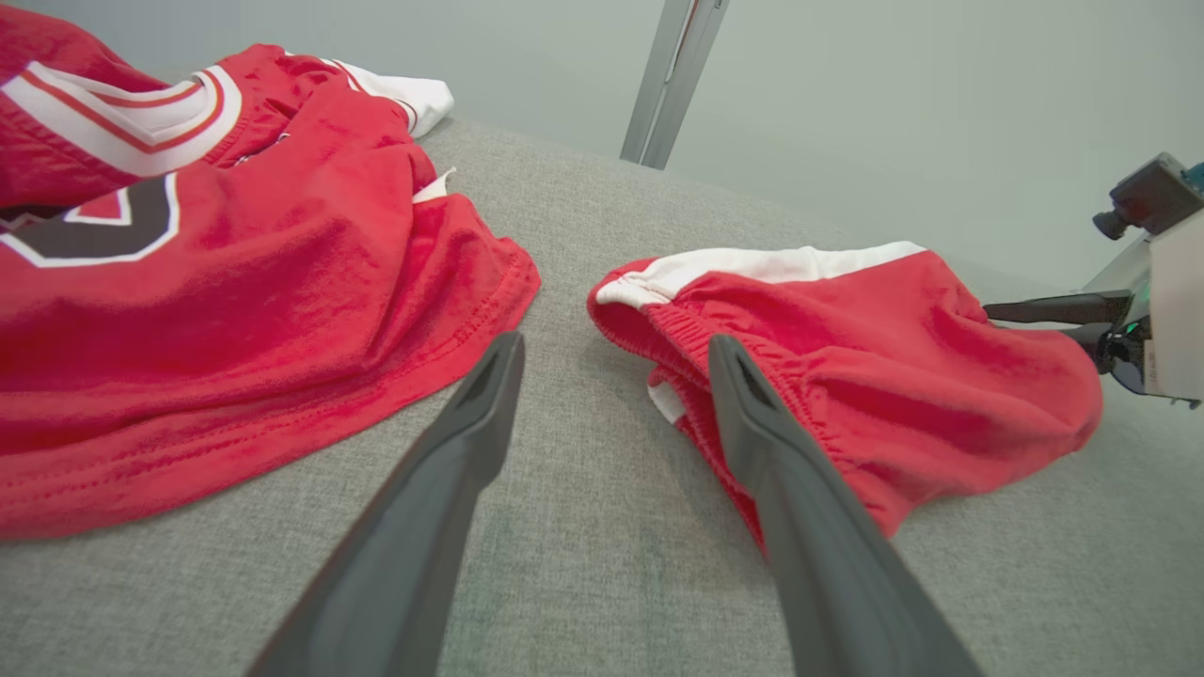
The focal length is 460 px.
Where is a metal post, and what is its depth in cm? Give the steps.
Pixel: (673, 75)
Edge pixels: (646, 70), (696, 86)
Size in the image = √((696 − 646)² + (86 − 70)²) = 52 px
Physical size ≈ 7.5 cm
Depth = focal length × physical size ÷ size in the image = 460 × 7.5 ÷ 52 = 66.3 cm
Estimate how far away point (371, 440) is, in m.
0.15
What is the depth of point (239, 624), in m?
0.11
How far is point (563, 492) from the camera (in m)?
0.15
